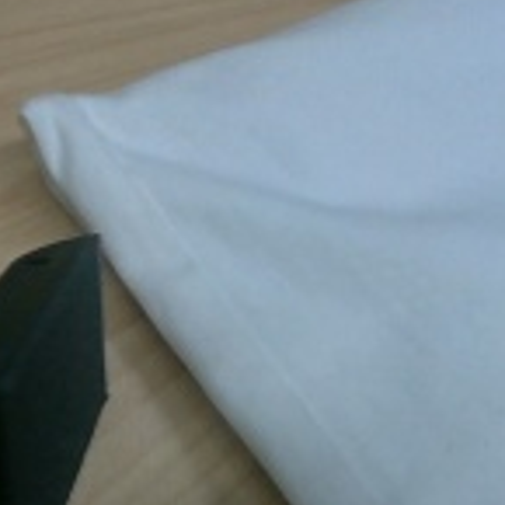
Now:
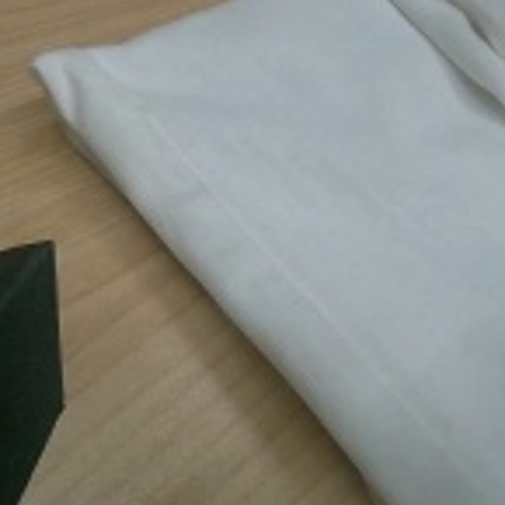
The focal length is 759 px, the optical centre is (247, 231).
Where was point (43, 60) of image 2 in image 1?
[32, 108]
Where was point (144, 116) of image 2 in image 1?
[130, 179]
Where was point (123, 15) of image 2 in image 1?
[105, 50]
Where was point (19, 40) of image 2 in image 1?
out of view
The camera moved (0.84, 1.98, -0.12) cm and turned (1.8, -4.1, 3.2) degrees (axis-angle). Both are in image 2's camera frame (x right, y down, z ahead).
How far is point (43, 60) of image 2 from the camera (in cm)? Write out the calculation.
Same point in image 1: (32, 108)
Lens distortion: small
With the camera's turn undone = (32, 108) rotated by (-1.8, 4.1, -3.2) degrees = (85, 145)
Disparity in y = 145 − 60 = 85 px
Pixels from centre = 145 − 231 = -86 px
Depth = (focal length × move down − pixels from centre × move ahead) ÷ disparity = (759 × 1.98 − (-86) × (-0.12)) ÷ 85 = (1502.82 − 10.32) ÷ 85 = 1492.5 ÷ 85 = 17.6 cm
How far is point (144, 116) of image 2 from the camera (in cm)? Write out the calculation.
Same point in image 1: (130, 179)
Lens distortion: small
With the camera's turn undone = (130, 179) rotated by (-1.8, 4.1, -3.2) degrees = (183, 208)
Disparity in y = 208 − 116 = 92 px
Pixels from centre = 208 − 231 = -23 px
Depth = (focal length × move down − pixels from centre × move ahead) ÷ disparity = (759 × 1.98 − (-23) × (-0.12)) ÷ 92 = (1502.82 − 2.76) ÷ 92 = 1500.06 ÷ 92 = 16.3 cm
